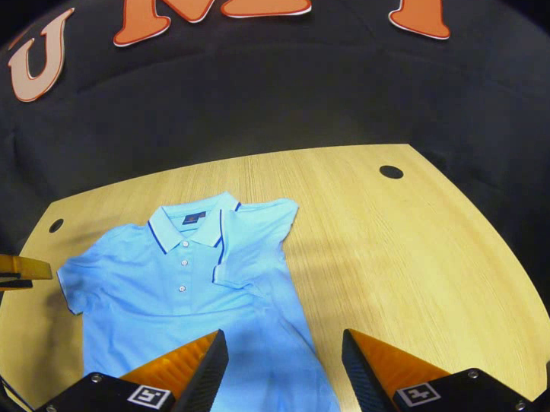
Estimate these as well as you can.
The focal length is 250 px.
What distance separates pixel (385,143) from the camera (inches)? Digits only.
21.7

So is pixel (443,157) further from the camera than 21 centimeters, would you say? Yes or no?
yes

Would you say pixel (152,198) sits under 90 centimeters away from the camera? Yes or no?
yes

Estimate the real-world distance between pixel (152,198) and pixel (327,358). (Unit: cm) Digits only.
45.1

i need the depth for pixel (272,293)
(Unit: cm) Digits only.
25.8

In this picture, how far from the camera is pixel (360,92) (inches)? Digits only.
16.7

